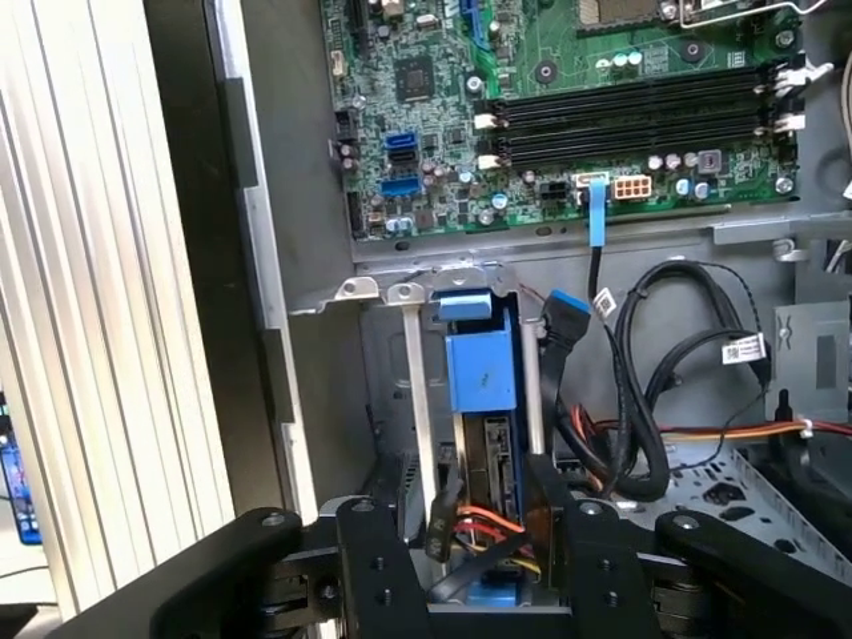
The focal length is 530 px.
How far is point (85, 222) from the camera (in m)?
0.368
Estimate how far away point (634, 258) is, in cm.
30.8
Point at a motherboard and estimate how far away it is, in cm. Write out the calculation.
Pixel: (483, 112)
Opposite edges: (335, 120), (800, 110)
Size in pixels = √((800 − 335)² + (120 − 110)²) = 465 px
True size ≈ 24.0 cm
Depth = focal length × true size / size in pixels = 530 × 24.0 / 465 = 27.4 cm
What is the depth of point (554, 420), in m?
0.234
